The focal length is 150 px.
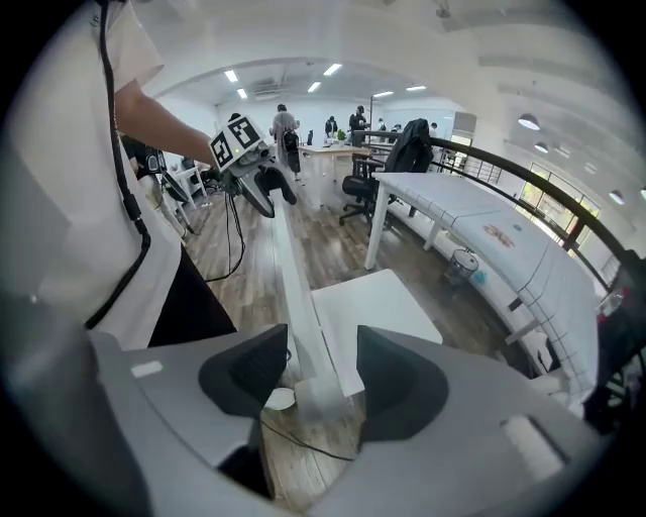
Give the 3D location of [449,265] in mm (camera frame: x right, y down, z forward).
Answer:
(1069, 104, 1074)

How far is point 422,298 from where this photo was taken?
3.360ft

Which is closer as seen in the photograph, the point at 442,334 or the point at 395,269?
the point at 442,334

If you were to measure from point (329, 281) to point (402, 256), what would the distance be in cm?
74.9

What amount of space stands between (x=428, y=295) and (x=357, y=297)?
31.98 inches

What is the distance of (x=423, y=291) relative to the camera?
1.070m

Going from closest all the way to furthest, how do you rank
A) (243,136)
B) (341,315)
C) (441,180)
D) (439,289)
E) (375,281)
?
(243,136) → (341,315) → (375,281) → (441,180) → (439,289)

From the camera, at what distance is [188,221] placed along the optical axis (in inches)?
78.01

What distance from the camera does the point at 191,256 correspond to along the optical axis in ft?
4.804

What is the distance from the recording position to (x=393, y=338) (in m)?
0.068

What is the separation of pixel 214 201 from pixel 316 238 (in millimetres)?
2640

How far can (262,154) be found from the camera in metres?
0.263

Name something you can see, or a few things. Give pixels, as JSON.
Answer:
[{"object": "rail", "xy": [294, 283]}]

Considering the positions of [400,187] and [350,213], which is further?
[350,213]

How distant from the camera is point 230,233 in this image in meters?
1.767

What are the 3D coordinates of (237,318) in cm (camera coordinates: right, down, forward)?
(-61.4, 47.2, 96.1)

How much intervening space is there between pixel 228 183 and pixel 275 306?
0.962 m

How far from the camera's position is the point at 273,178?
307 millimetres
